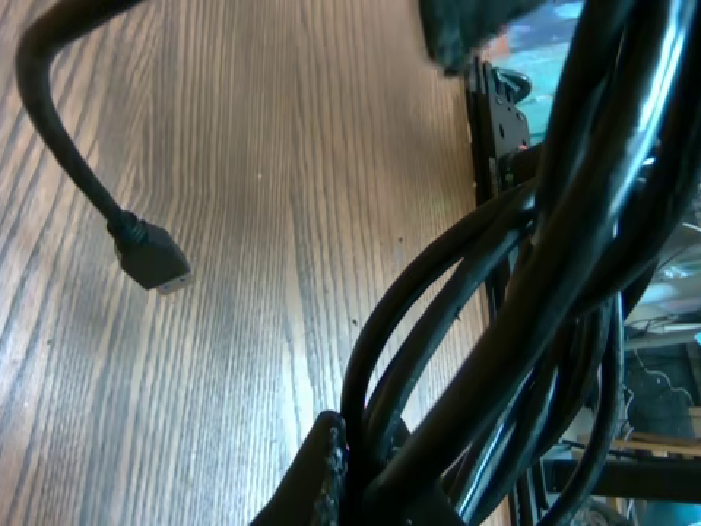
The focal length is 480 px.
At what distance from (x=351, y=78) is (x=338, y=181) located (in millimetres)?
97

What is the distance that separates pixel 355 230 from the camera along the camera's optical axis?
0.33m

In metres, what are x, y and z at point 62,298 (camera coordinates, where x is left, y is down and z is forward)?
(0.123, 0.015, 0.206)

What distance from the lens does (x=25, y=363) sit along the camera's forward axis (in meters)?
0.19

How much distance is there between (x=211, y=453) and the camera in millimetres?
228

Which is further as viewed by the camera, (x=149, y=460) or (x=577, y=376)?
(x=149, y=460)

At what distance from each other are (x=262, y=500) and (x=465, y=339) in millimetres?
203

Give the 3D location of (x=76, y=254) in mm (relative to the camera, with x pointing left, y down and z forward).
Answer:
(121, -4, 214)

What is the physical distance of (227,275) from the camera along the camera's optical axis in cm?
25.9

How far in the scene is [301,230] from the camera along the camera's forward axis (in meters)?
0.30

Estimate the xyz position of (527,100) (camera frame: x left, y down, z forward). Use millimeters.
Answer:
(-202, -185, 531)

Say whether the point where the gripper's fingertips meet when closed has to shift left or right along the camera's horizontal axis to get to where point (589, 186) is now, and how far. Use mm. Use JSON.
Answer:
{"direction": "right", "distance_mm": 31}

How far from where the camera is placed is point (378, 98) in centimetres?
38.6

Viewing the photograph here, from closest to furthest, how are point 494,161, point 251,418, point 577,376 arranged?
point 577,376 → point 251,418 → point 494,161

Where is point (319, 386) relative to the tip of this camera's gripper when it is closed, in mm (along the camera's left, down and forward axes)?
(21, 38, 182)

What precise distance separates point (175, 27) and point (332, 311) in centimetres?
19.1

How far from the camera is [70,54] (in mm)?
236

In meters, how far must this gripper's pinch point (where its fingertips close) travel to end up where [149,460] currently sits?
0.16

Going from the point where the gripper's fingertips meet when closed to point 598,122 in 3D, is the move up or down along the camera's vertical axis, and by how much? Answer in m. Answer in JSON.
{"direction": "up", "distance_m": 0.055}

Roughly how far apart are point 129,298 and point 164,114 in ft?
0.34

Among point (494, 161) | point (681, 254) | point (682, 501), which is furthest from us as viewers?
point (681, 254)

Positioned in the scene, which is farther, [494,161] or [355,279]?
[494,161]

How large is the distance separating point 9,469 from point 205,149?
0.568ft

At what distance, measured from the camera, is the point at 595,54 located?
0.07 meters

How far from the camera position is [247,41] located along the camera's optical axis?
31.1cm

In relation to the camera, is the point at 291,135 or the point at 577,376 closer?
the point at 577,376
